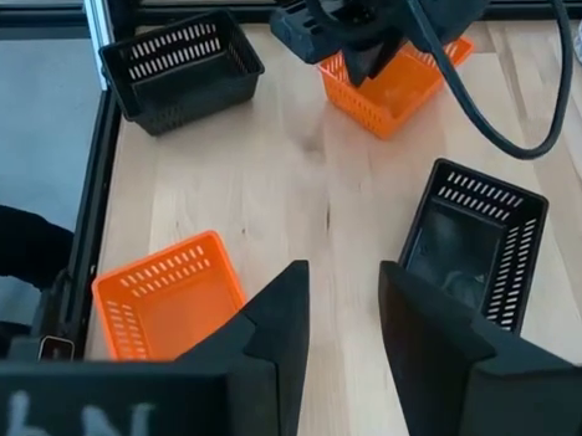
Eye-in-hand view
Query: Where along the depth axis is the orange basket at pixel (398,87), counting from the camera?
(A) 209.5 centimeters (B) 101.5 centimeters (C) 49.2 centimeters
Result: C
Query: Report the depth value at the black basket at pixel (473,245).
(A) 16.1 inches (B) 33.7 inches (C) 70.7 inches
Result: A
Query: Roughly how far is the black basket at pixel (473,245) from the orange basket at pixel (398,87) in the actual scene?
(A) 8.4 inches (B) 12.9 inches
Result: A
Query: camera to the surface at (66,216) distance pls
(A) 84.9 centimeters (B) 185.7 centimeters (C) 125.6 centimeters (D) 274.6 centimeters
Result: C
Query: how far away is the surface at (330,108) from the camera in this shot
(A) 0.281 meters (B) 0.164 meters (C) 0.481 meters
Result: C
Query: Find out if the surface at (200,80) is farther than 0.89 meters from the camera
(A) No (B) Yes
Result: A
